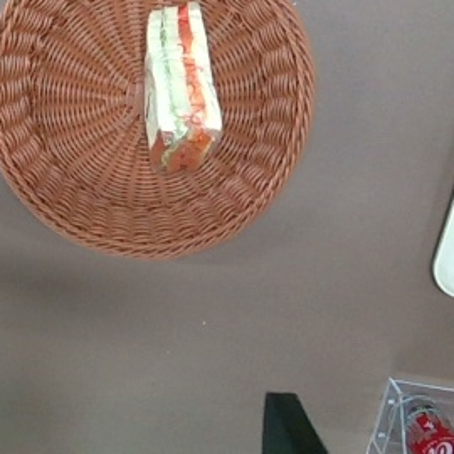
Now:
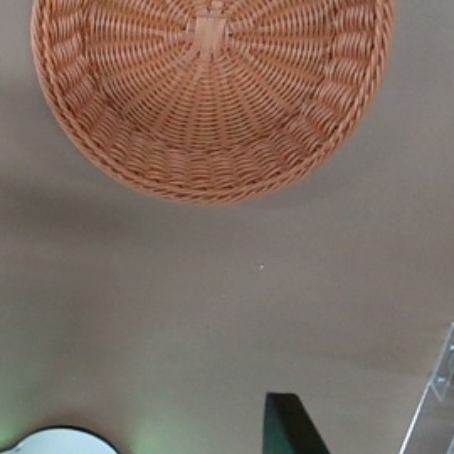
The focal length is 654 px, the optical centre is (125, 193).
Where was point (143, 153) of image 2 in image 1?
[87, 210]
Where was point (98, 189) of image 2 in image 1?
[45, 246]
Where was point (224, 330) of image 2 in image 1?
[169, 387]
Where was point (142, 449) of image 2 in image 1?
out of view
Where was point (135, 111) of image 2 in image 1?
[79, 170]
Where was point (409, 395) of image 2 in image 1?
[352, 453]
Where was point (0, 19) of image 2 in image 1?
out of view
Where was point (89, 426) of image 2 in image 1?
out of view
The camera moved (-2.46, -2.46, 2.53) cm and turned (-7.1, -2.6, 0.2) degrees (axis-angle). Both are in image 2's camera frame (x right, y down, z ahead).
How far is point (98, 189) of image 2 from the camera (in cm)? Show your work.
In image 1: (45, 246)
Lens distortion: small
With the camera's turn undone = (45, 246) rotated by (7.1, 2.6, -0.2) degrees = (75, 165)
Disparity in y = 165 − 189 = -24 px
Pixels from centre = 165 − 193 = -28 px
Depth = (focal length × move down − pixels from centre × move ahead) ÷ disparity = (654 × (-2.46) − (-28) × 2.53) ÷ (-24) = (-1608.84 − (-70.84)) ÷ (-24) = -1538 ÷ (-24) = 64.1 cm
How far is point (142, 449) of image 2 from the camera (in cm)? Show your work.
In image 1: out of view, so can't triangulate
Depth by eye ≈ 76.3 cm
